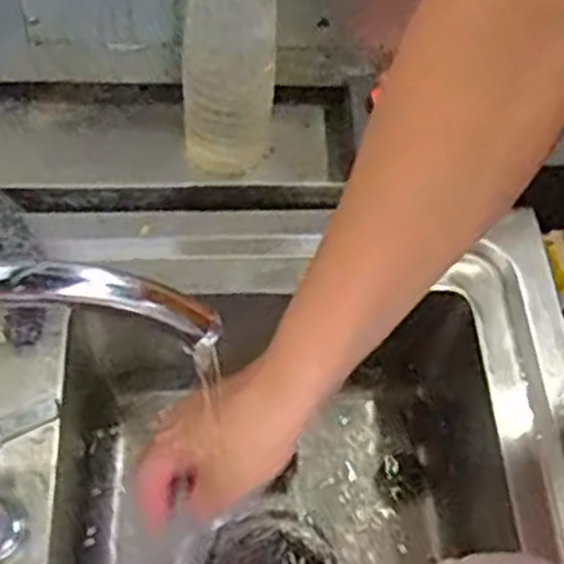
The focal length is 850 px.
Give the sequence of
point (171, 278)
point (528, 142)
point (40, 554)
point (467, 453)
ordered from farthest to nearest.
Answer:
point (467, 453) > point (171, 278) > point (40, 554) > point (528, 142)

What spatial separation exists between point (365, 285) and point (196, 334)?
136 millimetres

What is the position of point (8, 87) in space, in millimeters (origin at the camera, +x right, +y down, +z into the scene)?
(-224, -160, 712)

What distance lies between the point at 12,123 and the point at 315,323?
382mm

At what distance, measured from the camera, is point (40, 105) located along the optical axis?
726 millimetres

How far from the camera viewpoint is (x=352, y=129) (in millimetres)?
731

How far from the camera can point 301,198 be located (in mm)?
698

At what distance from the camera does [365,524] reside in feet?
2.381

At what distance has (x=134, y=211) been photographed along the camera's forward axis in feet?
2.281

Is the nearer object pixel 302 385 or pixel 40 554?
pixel 302 385

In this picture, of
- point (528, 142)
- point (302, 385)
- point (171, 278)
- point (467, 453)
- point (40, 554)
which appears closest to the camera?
point (528, 142)

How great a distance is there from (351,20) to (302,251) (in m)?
0.184

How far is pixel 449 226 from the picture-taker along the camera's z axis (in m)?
0.456

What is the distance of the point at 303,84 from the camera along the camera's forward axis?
2.352 ft

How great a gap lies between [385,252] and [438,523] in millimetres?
364

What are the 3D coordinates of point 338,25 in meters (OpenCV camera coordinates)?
(0.045, -0.200, 0.666)

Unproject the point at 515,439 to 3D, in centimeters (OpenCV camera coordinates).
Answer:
(17.4, 11.7, 62.7)

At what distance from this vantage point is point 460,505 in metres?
0.742

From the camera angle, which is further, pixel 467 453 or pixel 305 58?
pixel 467 453

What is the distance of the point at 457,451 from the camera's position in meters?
0.763

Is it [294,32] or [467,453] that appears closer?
[294,32]

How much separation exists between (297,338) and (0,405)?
237mm
